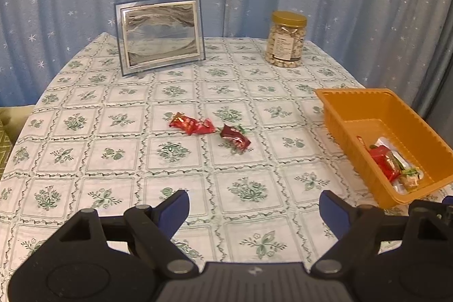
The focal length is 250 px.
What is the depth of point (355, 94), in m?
0.49
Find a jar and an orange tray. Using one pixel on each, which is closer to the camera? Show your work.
Jar: at (288, 27), depth ≈ 60.8 cm
Orange tray: at (371, 114), depth ≈ 51.9 cm
Comparison: 51.9 < 60.8
Answer: orange tray
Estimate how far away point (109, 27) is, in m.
0.70
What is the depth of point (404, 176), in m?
0.36
